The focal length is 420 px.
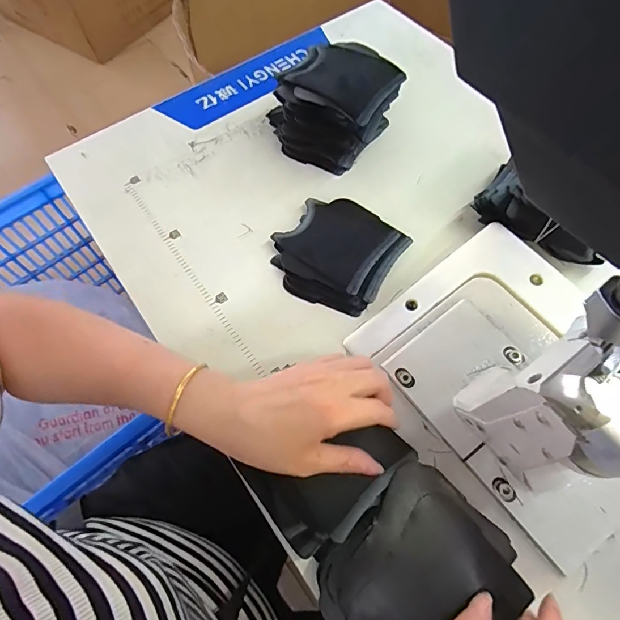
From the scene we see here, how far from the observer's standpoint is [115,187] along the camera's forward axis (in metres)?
0.49

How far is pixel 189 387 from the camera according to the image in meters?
0.30

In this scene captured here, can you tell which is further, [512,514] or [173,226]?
[173,226]

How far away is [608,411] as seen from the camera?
185mm

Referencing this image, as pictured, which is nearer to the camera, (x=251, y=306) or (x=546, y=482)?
(x=546, y=482)

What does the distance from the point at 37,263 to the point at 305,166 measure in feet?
1.90

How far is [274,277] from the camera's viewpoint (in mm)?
438

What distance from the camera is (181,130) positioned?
1.747ft

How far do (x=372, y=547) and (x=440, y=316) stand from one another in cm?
20.1

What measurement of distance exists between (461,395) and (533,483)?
8.1cm

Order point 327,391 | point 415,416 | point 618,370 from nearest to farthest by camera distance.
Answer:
point 618,370 → point 327,391 → point 415,416

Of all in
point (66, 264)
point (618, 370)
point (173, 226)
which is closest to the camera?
point (618, 370)

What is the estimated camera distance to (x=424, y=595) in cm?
28.6

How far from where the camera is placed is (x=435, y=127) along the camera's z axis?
1.755ft

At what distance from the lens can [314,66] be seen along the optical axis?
18.26 inches

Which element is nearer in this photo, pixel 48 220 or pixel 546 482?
pixel 546 482

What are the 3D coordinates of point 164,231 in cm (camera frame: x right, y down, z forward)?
(-16.1, -8.7, 46.7)

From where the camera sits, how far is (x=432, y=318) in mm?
394

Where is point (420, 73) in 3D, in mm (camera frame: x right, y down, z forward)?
(150, -319, 571)

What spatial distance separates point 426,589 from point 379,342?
0.632 feet

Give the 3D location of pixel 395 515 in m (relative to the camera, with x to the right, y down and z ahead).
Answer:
(0.063, 0.151, 0.312)

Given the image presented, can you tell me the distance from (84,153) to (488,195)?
0.47m

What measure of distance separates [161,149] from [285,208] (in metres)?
0.18
